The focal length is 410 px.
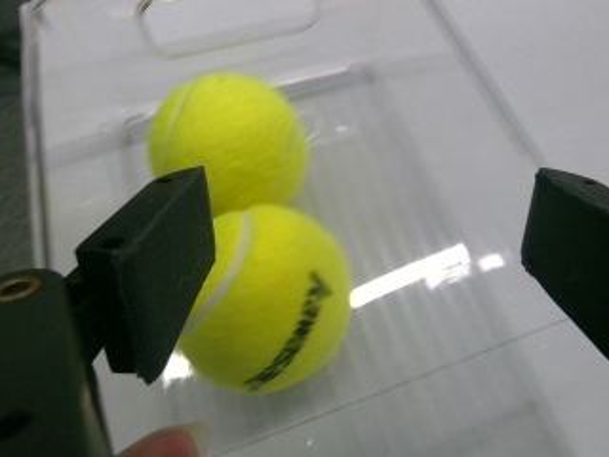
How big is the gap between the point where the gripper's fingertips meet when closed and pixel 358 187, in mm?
112

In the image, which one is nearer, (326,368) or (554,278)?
(554,278)

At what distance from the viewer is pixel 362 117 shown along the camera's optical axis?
0.238 metres

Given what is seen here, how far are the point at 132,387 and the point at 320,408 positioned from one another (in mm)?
78

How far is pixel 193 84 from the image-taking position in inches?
6.49

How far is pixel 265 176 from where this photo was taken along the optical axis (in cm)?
16.0

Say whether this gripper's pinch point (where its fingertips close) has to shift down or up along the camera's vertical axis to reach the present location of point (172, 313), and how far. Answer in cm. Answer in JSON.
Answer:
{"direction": "down", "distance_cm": 2.1}

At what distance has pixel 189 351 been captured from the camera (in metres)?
0.139

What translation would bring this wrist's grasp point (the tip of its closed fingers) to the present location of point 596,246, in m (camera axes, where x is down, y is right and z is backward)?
(0.008, 0.043, 0.030)

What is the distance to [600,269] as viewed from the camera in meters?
0.076

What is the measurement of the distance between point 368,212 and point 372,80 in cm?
9.2

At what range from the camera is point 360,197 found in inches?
8.42

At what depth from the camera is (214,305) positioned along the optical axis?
0.133 m

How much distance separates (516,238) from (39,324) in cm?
20.0

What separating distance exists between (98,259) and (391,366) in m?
0.137

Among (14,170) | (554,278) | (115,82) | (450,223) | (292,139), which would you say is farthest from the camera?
(14,170)

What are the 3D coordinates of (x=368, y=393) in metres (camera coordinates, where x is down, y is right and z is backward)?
(0.069, 0.027, -0.171)

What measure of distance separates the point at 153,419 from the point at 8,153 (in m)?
1.115

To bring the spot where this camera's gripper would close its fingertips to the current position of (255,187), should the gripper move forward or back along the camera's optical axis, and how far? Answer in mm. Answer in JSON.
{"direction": "forward", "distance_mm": 54}

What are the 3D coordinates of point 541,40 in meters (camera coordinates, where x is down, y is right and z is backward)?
(-0.126, 0.159, -0.262)

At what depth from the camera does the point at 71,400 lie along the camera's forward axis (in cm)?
5.2

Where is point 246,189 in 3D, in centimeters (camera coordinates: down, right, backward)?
(-1.5, -2.2, -15.9)

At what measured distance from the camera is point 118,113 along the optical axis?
24.4 centimetres

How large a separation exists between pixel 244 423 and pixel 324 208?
104mm

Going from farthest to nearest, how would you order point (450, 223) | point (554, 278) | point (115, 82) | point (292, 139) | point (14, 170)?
point (14, 170)
point (115, 82)
point (450, 223)
point (292, 139)
point (554, 278)

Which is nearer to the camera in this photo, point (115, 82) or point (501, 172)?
point (501, 172)

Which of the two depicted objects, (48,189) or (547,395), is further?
(48,189)
